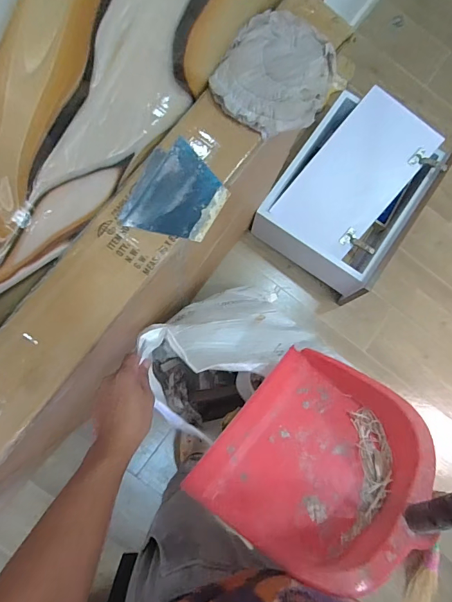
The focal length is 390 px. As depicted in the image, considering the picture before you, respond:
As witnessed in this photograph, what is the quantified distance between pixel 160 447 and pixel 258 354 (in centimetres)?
78.6

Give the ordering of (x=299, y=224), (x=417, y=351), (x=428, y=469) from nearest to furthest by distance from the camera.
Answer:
(x=428, y=469)
(x=299, y=224)
(x=417, y=351)

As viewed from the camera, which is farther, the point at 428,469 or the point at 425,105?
the point at 425,105

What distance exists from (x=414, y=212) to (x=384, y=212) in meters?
0.097

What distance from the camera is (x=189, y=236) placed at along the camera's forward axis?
1.680 feet

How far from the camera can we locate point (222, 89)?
0.540m

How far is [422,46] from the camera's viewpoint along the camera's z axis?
1.582 metres

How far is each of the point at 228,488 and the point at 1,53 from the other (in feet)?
1.591

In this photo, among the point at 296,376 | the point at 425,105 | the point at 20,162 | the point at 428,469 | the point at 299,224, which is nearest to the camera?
the point at 20,162

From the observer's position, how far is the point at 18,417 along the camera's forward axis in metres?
0.475

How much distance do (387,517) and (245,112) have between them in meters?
0.549

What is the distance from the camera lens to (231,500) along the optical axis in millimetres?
483

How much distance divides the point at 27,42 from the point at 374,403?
56.1 cm

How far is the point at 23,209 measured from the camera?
365mm

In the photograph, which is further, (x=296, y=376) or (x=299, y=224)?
(x=299, y=224)

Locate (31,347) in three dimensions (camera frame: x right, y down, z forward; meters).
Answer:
(-0.244, 0.059, 0.485)

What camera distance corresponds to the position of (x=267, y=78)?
1.792 ft

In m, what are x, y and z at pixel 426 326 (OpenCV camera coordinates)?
(0.771, 0.098, 1.495)

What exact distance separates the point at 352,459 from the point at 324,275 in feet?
3.188

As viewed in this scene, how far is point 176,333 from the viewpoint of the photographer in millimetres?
780

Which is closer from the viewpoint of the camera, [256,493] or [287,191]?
[256,493]

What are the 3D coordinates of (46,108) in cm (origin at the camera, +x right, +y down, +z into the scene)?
(-13.9, -14.8, 30.4)

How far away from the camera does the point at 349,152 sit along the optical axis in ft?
4.326
